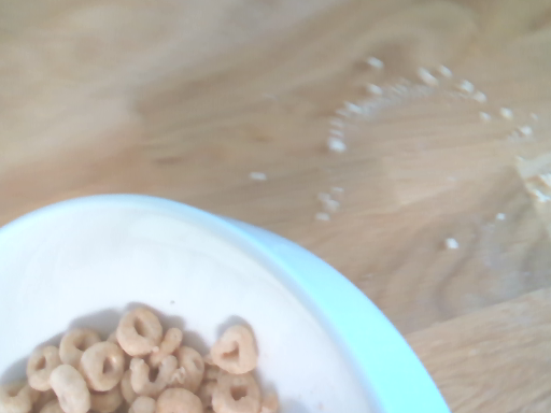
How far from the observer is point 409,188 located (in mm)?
282

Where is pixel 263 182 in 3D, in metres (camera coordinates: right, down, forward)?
(-0.006, -0.011, 0.294)

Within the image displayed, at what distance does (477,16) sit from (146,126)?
158 mm

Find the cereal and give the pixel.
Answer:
(140, 387)

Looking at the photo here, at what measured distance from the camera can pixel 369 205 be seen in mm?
284

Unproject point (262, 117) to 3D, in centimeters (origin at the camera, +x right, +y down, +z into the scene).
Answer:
(-0.6, -4.1, 29.9)

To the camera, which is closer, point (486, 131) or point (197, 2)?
point (486, 131)

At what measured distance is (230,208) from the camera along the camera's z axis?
0.295 metres

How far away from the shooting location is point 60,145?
0.316m

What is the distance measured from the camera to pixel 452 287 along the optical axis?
273 mm

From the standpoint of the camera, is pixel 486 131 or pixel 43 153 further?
pixel 43 153

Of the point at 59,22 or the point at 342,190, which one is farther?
the point at 59,22

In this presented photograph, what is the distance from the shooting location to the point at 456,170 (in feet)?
0.916

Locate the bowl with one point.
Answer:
(236,279)

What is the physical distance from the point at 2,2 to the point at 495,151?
10.08 inches

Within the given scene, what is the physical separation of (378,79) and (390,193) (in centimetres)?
5.2

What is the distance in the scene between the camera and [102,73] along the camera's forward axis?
0.319m

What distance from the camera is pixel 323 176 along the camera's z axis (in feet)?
0.950

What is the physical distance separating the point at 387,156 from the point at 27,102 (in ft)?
0.589
